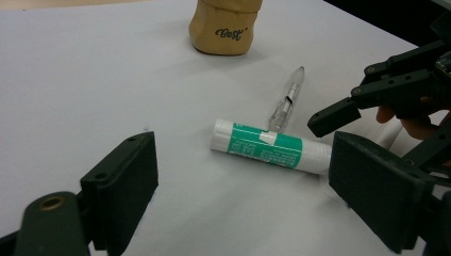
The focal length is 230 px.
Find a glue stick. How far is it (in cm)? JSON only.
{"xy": [299, 154], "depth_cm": 17.9}
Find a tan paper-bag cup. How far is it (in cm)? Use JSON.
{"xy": [221, 25], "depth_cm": 26.7}
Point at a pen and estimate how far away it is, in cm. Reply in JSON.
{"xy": [279, 117], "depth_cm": 22.8}
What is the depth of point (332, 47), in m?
0.392
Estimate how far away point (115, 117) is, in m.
0.197
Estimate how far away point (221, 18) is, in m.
0.262
